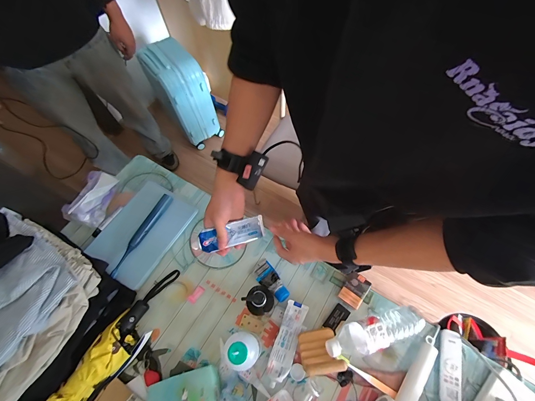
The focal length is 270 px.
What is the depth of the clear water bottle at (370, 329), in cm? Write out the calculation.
Edge pixels: (326, 350), (425, 319)
Actual span ≈ 22.3 cm
Apparent span = sqrt((425 - 326)^2 + (350 - 319)^2) = 104 px
Depth = focal length * actual span / apparent span = 270 * 22.3 / 104 = 57.9 cm
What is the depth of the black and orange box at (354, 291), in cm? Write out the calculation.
Edge pixels: (362, 275), (346, 303)
Actual span ≈ 8.0 cm
Apparent span = sqrt((362 - 346)^2 + (303 - 275)^2) = 32 px
Depth = focal length * actual span / apparent span = 270 * 8.0 / 32 = 67.5 cm
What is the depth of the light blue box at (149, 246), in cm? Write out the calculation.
Edge pixels: (172, 193), (110, 273)
Actual span ≈ 28.3 cm
Apparent span = sqrt((172 - 110)^2 + (273 - 193)^2) = 101 px
Depth = focal length * actual span / apparent span = 270 * 28.3 / 101 = 75.7 cm
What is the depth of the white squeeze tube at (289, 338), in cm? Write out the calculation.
Edge pixels: (298, 302), (272, 387)
Actual span ≈ 20.6 cm
Apparent span = sqrt((298 - 272)^2 + (387 - 302)^2) = 89 px
Depth = focal length * actual span / apparent span = 270 * 20.6 / 89 = 62.5 cm
